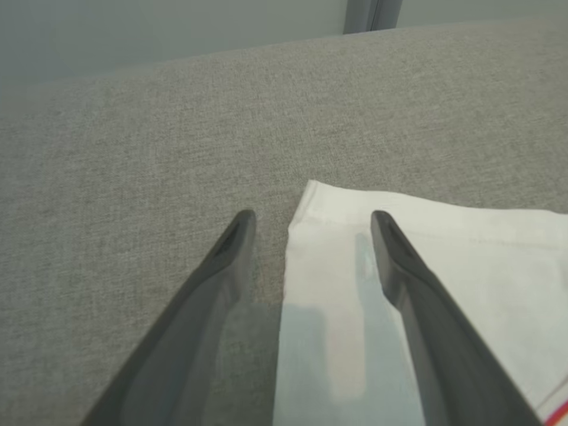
Taking depth into account, the surface at (x=204, y=78) and the surface at (x=29, y=388) are 157 millimetres apart.
The surface at (x=233, y=93) appears at a camera distance of 156 millimetres.
Seen from the camera, the surface at (x=29, y=388) lies at a depth of 106 millimetres.
The surface at (x=402, y=86) lies at roughly 152 millimetres from the camera.
Of the surface at (x=86, y=198) and the surface at (x=204, y=78), the camera is farther from the surface at (x=204, y=78).
The depth of the surface at (x=259, y=310) is 111 millimetres.
Relative to the camera, the surface at (x=541, y=60) sits at a depth of 155 millimetres.
Taking depth into account, the surface at (x=402, y=86) and the surface at (x=541, y=60) are 93 millimetres apart.
